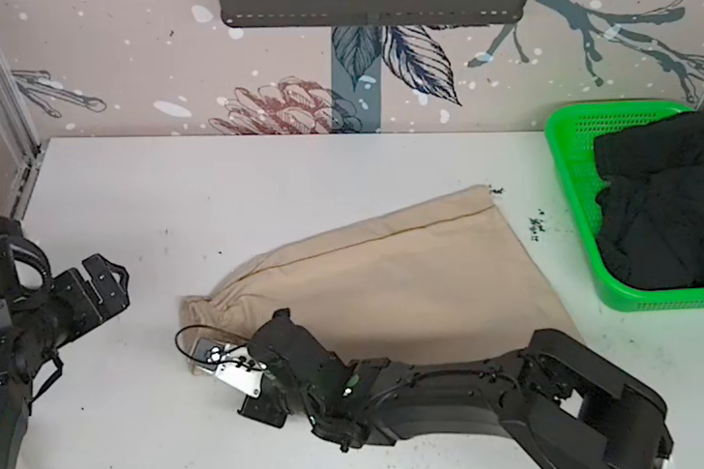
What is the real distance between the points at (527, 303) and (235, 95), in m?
0.586
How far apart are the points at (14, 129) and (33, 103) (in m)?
0.054
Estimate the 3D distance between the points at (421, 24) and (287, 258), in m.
0.425
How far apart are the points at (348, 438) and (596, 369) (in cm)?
25.2
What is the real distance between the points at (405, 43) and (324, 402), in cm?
63.4
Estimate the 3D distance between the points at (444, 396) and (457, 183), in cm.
61.5
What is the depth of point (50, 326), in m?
0.680
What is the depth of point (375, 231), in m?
1.092
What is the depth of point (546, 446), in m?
0.511
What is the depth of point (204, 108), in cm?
121.9
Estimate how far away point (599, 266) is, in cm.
95.1
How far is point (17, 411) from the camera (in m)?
0.538
